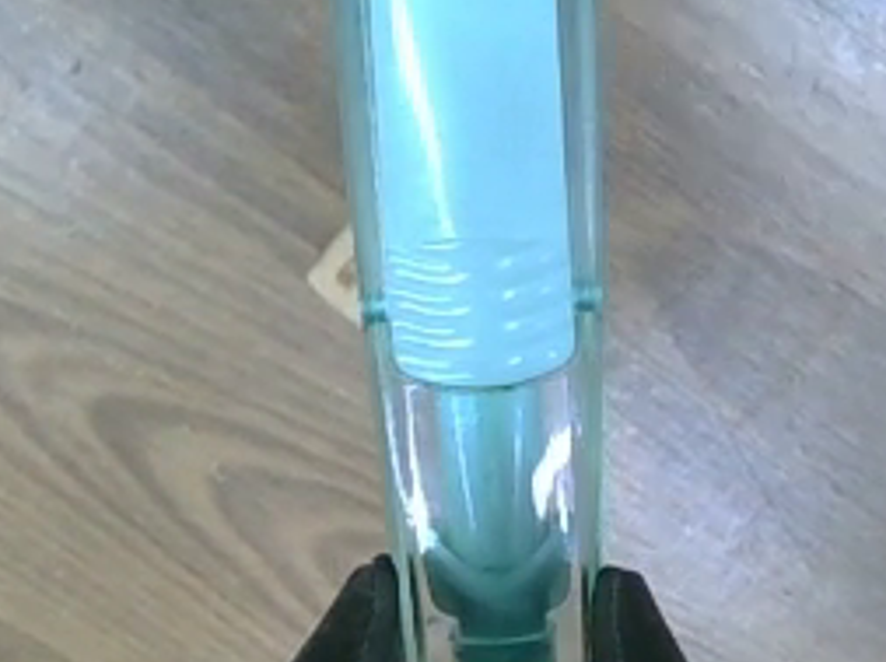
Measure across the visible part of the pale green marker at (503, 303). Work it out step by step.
True size ≈ 2.4 cm
Endpoints: (363, 308), (601, 301)
Size in the image = √((601 − 363)² + (308 − 301)²) = 238 px
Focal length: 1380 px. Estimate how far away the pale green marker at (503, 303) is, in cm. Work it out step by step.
Depth = focal length × true size ÷ size in the image = 1380 × 2.4 ÷ 238 = 13.9 cm
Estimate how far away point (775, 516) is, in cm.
22.1
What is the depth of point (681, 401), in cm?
21.4
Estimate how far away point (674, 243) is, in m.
0.205
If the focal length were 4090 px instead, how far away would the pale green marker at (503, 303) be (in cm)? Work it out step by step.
Depth = focal length × true size ÷ size in the image = 4090 × 2.4 ÷ 238 = 41.2 cm
